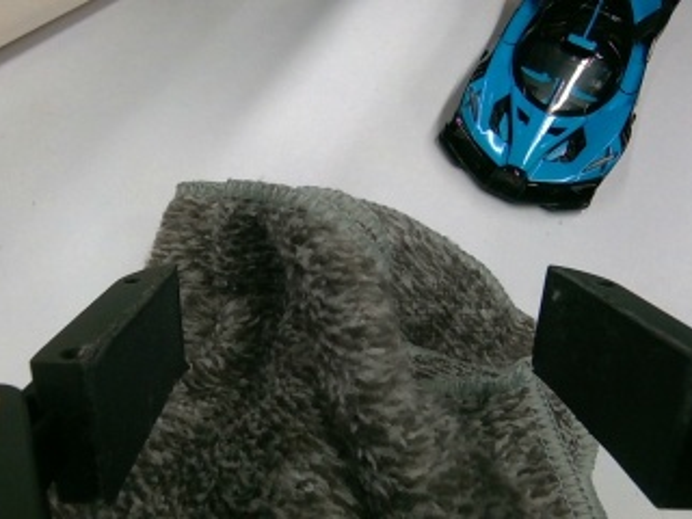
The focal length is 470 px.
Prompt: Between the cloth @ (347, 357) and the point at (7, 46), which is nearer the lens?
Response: The cloth @ (347, 357).

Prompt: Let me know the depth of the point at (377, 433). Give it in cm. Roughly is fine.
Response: 9 centimeters.

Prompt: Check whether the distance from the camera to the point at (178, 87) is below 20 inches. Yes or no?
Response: Yes.

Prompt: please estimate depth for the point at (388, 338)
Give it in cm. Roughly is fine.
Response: 9 centimeters.

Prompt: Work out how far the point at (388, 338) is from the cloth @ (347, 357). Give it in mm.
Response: 9 millimeters.

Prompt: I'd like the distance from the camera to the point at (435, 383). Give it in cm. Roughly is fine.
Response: 13 centimeters.

